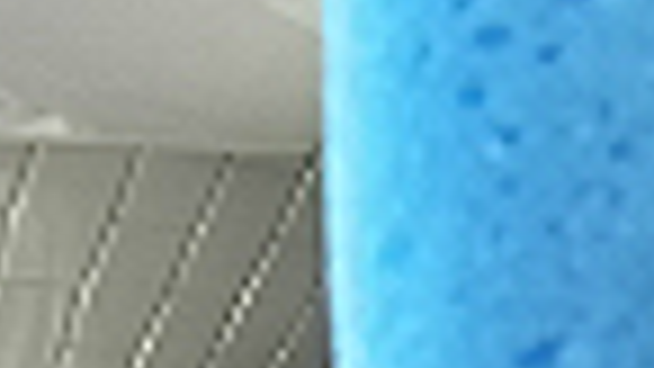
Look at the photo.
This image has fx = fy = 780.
Find the distance between the spot at pixel <300, 130> and the camera. Give it in centimeters. 50.5
How far does the camera sit from the spot at pixel <120, 85>? Give it in centimeters. 44.4
What depth would a depth sensor at the camera report for the spot at pixel <85, 300>? Give it in centimeters. 79.1
what is the distance from camera to the spot at pixel <129, 327> minus the distance to the spot at pixel <255, 94>
Give it in centimeters. 36.0
The spot at pixel <49, 103> — depth? Give it in centimeters. 44.2
depth of the spot at pixel <13, 49>
Give it in centimeters. 41.4
